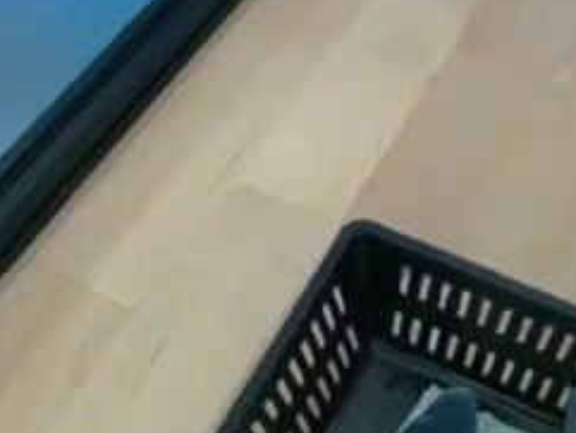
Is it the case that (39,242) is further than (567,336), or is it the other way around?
(39,242)

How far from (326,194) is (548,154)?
0.314 ft

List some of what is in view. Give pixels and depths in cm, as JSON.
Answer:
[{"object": "black bin", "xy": [519, 340], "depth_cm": 23.7}]

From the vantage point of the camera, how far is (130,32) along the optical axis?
35.0 centimetres

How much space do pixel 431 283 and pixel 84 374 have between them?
12.6 cm

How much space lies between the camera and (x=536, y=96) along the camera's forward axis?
33.7cm

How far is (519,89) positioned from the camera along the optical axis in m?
0.341

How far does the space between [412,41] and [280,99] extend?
6.9 centimetres

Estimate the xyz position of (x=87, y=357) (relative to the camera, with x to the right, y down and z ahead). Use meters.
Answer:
(-0.069, 0.050, 0.284)

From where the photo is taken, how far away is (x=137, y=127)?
34.3cm

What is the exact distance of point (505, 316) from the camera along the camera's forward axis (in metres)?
0.234

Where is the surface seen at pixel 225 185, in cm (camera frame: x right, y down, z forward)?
(-2.3, -1.2, 32.2)

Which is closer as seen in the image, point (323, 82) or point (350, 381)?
point (350, 381)

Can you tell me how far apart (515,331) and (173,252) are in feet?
0.446

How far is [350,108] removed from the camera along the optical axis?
0.341m

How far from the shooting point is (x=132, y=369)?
280 mm

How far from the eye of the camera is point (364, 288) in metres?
0.254

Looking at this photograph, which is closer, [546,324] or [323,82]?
[546,324]
